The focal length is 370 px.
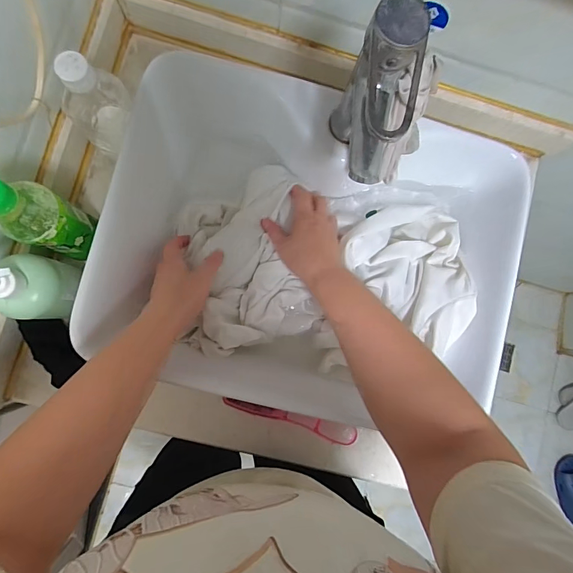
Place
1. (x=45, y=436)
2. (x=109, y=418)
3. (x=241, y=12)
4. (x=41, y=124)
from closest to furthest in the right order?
1. (x=45, y=436)
2. (x=109, y=418)
3. (x=41, y=124)
4. (x=241, y=12)

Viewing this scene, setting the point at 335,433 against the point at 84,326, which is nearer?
the point at 84,326

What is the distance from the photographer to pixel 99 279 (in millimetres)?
408

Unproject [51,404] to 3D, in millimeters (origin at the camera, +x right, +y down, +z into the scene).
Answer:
(-188, 95, 299)

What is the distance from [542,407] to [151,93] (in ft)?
5.052

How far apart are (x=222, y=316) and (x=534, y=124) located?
21.11 inches

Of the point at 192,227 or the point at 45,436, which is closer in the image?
the point at 45,436

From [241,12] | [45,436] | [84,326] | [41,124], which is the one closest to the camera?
[45,436]

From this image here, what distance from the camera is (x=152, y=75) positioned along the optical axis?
421mm

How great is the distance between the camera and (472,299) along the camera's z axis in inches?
18.25

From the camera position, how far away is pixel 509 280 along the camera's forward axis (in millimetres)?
446

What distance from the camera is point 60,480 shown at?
0.944 feet

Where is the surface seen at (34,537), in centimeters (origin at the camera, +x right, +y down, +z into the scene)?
(-18.3, 18.3, 27.2)

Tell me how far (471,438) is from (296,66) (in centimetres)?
51.2

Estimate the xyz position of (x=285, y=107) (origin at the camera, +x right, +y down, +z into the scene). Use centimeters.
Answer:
(-0.1, -21.4, 44.6)

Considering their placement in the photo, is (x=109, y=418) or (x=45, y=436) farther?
(x=109, y=418)

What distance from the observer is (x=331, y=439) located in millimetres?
509

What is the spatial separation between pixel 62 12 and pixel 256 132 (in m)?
0.255

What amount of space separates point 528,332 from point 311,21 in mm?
1327

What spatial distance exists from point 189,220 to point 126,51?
287 mm

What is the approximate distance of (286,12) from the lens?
47.7 centimetres

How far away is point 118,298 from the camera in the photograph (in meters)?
0.422

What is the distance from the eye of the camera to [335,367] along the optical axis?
0.477 metres
